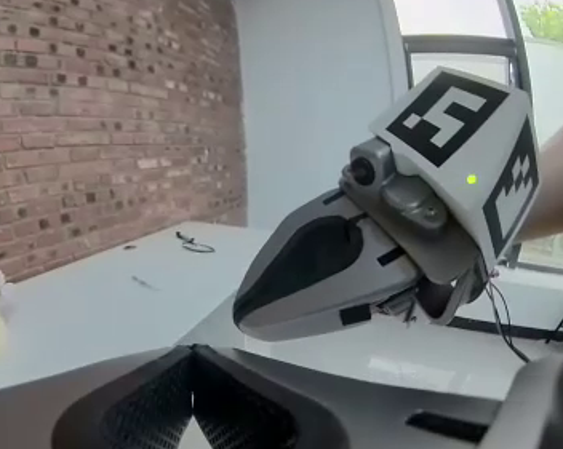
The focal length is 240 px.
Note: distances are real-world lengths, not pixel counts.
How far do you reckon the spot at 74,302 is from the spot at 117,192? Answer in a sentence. As the crow flies, the spot at 74,302 to the spot at 117,192 is 56.7 centimeters.
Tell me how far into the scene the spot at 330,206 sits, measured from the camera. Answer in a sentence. The spot at 330,206 lies at roughly 17.3 centimeters from the camera.
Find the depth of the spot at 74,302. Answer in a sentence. Looking through the camera, the spot at 74,302 is about 47.4 centimeters away.
